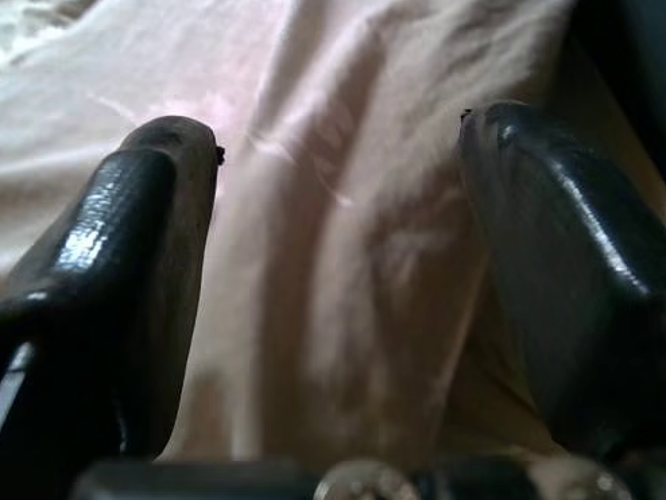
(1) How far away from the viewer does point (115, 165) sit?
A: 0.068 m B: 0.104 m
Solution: A
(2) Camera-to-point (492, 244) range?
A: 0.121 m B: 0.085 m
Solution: B
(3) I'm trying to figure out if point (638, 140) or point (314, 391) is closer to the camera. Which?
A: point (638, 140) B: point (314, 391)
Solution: B
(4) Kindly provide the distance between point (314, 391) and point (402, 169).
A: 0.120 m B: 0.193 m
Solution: A
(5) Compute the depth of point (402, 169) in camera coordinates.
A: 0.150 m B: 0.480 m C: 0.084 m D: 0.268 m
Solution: D
